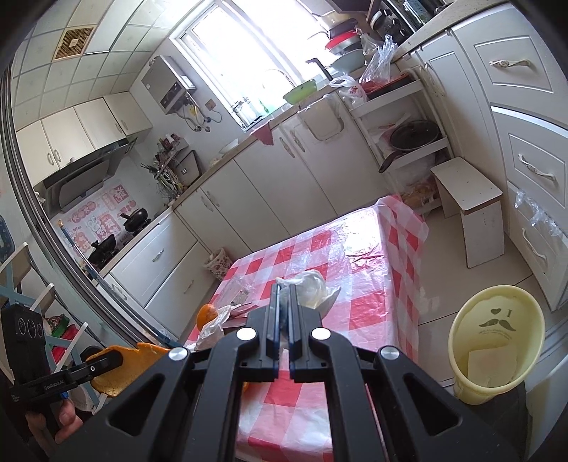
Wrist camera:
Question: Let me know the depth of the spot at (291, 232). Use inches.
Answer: ~59.3 inches

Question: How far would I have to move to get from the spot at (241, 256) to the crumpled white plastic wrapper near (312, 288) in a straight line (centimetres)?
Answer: ~167.0 centimetres

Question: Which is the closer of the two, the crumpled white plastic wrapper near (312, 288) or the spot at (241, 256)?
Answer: The crumpled white plastic wrapper near (312, 288)

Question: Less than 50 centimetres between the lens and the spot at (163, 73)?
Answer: No

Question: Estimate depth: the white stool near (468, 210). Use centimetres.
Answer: ~46.4 centimetres

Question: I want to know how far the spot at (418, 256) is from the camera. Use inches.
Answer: ~21.4 inches

